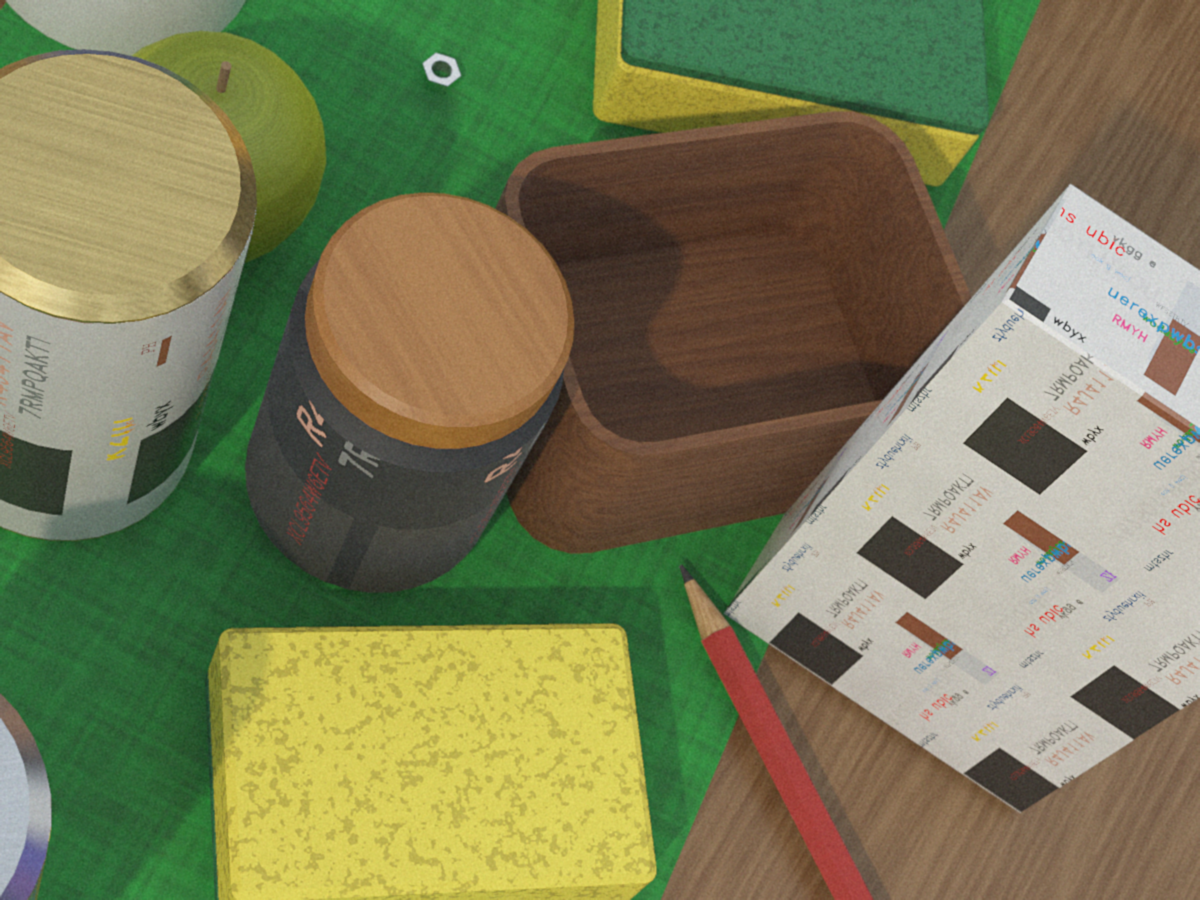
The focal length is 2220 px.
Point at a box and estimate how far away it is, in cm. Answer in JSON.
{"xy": [1015, 519], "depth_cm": 49.4}
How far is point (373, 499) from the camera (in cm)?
51.2
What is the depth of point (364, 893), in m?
0.502
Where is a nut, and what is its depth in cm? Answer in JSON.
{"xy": [444, 67], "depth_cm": 64.0}
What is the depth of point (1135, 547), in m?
0.479
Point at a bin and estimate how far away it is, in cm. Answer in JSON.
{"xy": [723, 317], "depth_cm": 62.9}
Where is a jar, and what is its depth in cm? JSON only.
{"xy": [407, 391], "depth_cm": 48.1}
